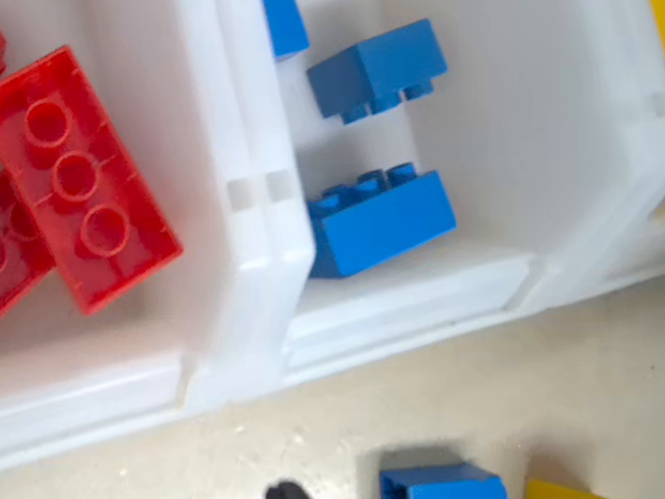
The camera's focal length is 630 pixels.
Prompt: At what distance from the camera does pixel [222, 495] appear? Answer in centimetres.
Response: 22.9 cm

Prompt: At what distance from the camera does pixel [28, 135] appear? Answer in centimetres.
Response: 15.4 cm

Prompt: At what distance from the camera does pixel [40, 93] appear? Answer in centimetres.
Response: 16.0 cm

